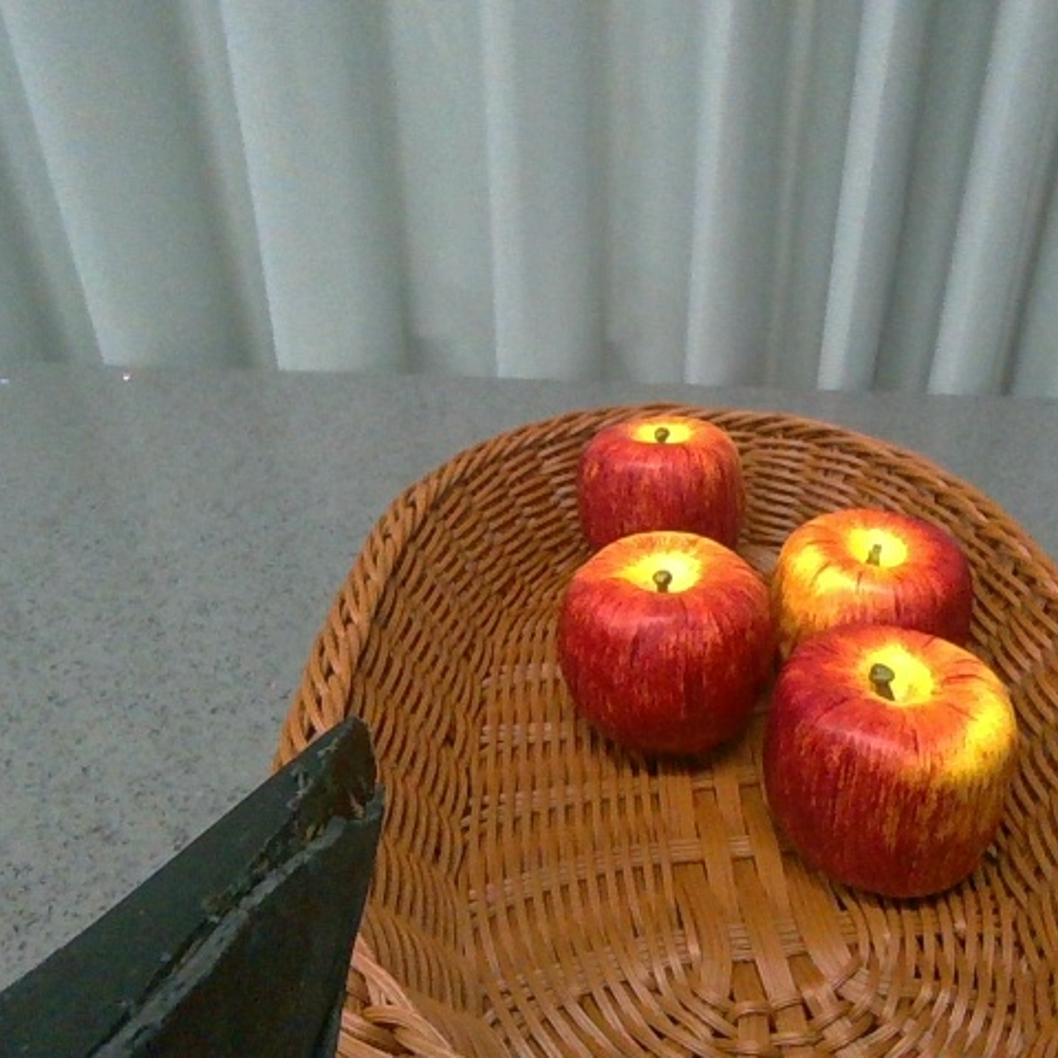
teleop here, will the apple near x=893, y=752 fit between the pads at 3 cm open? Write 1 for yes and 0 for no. 0
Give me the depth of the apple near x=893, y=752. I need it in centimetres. Looks like 21.7 cm.
